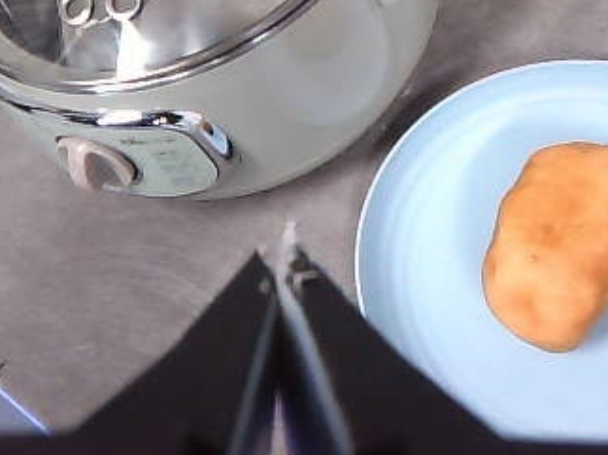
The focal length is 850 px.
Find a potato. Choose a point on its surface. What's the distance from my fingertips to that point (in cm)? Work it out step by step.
Where the fingertips would meet: at (280, 271), depth ≈ 13.4 cm
Potato: at (557, 255), depth ≈ 34.8 cm
Ahead = object depth - fingertip depth = 34.8 - 13.4 = 21.4 cm
Right of the fingertips ≈ 11.3 cm
Down from the fingertips ≈ 3.5 cm
Total distance = √(ahead² + right² + down²) = √(21.4² + 11.3² + 3.5²) = 24.5 cm
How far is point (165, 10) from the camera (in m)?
0.520
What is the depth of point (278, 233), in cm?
45.1
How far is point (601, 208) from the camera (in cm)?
35.3
